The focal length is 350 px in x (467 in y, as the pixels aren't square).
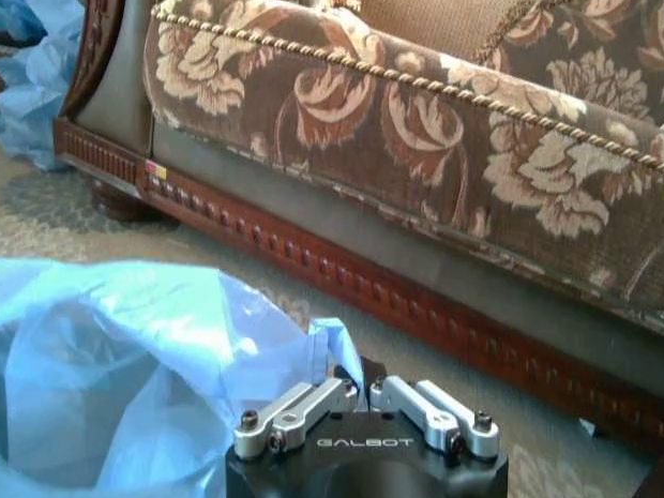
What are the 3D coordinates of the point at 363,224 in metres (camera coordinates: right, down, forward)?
(0.063, -0.037, 0.704)

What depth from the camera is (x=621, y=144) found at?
1.688ft

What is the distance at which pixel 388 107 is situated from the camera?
1.861 ft

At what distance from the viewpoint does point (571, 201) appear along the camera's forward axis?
522 mm

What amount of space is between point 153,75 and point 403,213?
50.2 cm

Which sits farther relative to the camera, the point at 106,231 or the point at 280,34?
the point at 106,231

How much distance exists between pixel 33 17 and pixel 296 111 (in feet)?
3.467

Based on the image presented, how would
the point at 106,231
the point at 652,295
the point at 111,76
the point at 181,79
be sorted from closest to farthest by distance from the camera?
1. the point at 652,295
2. the point at 181,79
3. the point at 111,76
4. the point at 106,231

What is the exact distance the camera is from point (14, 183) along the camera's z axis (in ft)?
2.899

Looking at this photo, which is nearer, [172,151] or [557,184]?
[557,184]

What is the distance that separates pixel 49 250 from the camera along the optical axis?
2.393ft

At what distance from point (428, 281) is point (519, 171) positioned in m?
0.234

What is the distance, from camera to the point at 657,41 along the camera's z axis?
100.7 cm

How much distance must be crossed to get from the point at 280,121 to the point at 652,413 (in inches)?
31.01

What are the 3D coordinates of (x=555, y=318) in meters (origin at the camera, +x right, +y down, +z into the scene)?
(0.415, 0.097, 0.639)

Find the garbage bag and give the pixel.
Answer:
[118,359]

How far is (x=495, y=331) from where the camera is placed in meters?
0.678

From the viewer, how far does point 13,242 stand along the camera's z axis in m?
0.716
